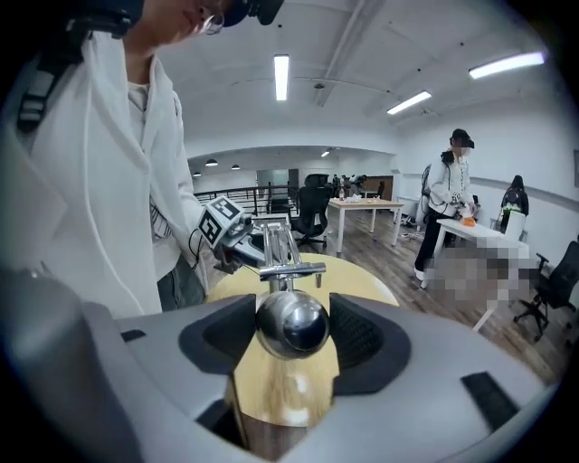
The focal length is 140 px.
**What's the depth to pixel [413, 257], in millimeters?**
Roughly 1722 mm

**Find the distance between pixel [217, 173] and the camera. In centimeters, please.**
Roughly 471.7 cm

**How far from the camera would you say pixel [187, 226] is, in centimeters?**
Roughly 28.1 cm

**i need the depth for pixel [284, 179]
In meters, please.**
Roughly 5.161 m

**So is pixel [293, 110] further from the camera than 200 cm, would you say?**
Yep

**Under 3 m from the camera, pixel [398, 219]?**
Yep

